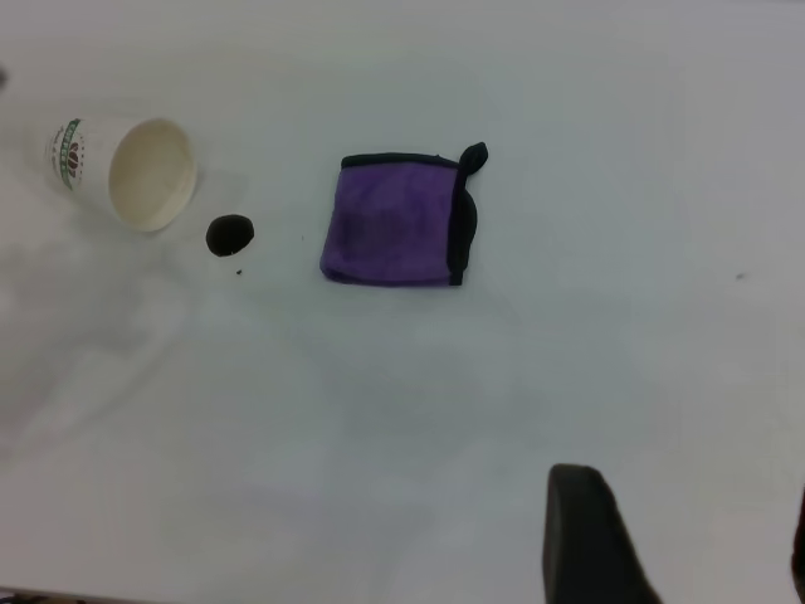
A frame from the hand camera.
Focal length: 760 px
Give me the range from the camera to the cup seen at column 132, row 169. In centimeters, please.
Looks like 59.6 cm.
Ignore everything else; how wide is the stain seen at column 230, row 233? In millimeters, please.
I'd estimate 37 mm.
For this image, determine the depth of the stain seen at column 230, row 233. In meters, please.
About 0.611 m.
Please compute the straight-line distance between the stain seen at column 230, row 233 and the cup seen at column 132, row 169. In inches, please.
It comes to 3.5 in.
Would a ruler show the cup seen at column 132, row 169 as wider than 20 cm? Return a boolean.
False
